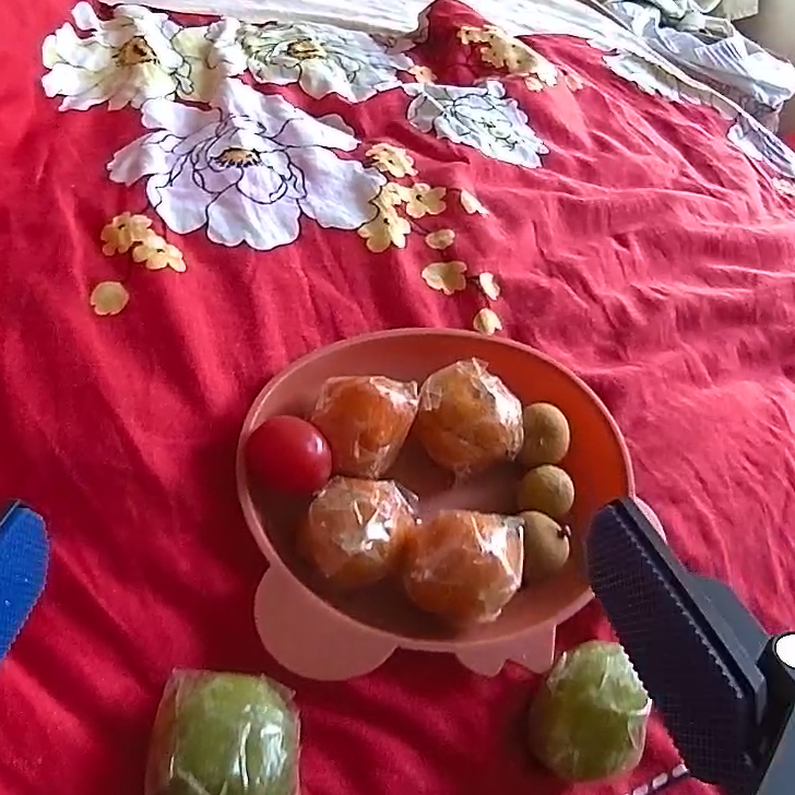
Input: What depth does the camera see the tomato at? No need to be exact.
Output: about 9 inches
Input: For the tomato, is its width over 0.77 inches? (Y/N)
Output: Y
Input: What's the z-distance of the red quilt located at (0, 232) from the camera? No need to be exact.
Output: about 12 inches
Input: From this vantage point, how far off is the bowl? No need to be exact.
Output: about 8 inches
